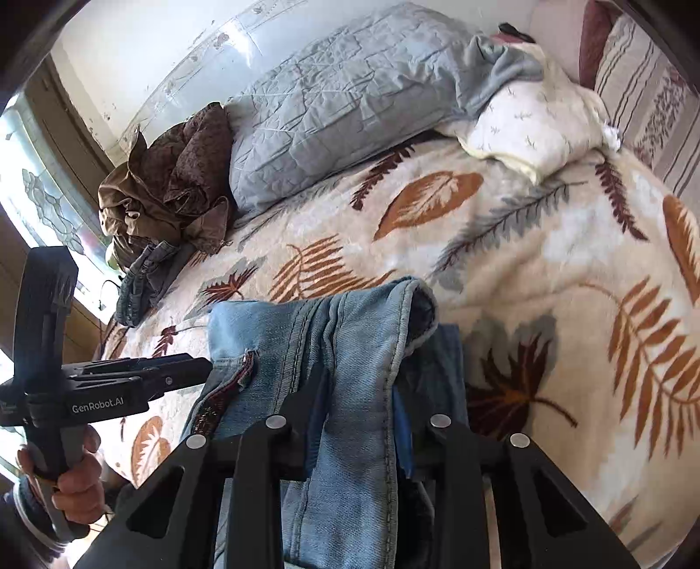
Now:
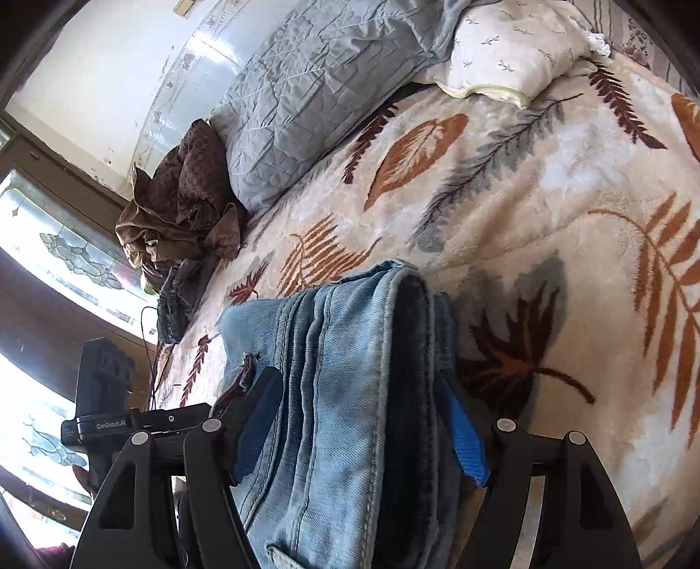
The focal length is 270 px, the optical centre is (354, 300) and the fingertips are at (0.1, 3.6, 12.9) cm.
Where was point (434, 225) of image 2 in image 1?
[453, 268]
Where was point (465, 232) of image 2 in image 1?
[479, 280]
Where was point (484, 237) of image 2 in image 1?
[494, 288]
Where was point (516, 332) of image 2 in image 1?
[517, 370]
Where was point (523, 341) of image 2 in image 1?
[522, 377]
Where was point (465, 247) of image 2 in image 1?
[480, 293]
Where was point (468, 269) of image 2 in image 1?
[481, 312]
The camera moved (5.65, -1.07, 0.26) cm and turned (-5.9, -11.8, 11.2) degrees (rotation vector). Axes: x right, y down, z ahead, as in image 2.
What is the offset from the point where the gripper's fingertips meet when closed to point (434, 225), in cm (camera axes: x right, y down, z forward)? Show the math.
Same point in image 1: (453, 268)
Lens distortion: small
Corrected for the turn = (453, 268) rotated by (5.9, 11.8, -11.2) degrees = (513, 207)
Shift in x = 513 - 434 = 79 px
Pixels from centre = 513 - 354 = 159 px
Depth = (focal length * move right - pixels from centre * move ahead) / shift = (270 * 5.65 - 159 * 0.26) / 79 = (1525.5 - 41.34) / 79 = 1484.16 / 79 = 18.8 cm
Right of the camera: about 5.9 cm
Down from the camera: about -5.6 cm
Offset = (right, down, depth) - fingertips = (5.9, -5.6, 18.8) - (0.1, 3.6, 12.9) = (5.8, -9.2, 5.9) cm
Between the fingers? no
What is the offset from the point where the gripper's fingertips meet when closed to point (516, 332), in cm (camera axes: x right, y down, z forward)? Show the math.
Same point in image 1: (517, 370)
Lens distortion: too large to triangulate
Depth by eye: about 12.8 cm
Right of the camera: about 8.9 cm
Down from the camera: about 1.8 cm
Offset = (right, down, depth) - fingertips = (8.9, 1.8, 12.8) - (0.1, 3.6, 12.9) = (8.8, -1.8, -0.1) cm
Between the fingers? no
